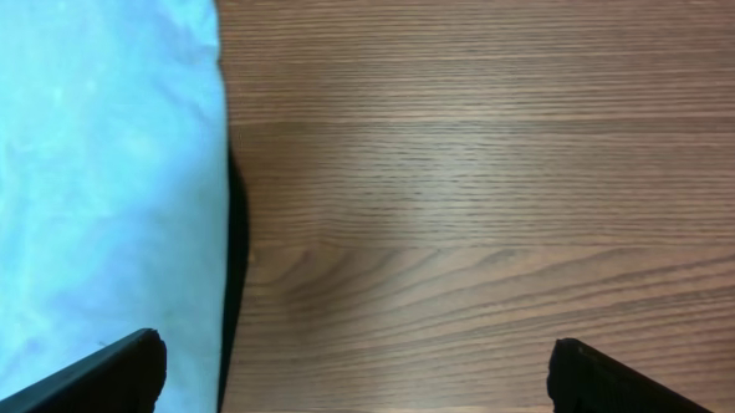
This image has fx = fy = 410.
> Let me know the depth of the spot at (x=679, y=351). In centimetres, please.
~30.2cm
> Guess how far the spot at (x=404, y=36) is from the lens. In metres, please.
~0.282m
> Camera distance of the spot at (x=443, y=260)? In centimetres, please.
~29.3cm
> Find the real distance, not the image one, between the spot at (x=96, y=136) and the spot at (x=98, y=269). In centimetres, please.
~8.9cm
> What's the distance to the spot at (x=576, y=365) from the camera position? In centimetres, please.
~8.5cm
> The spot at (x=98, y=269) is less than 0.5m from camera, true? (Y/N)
Y
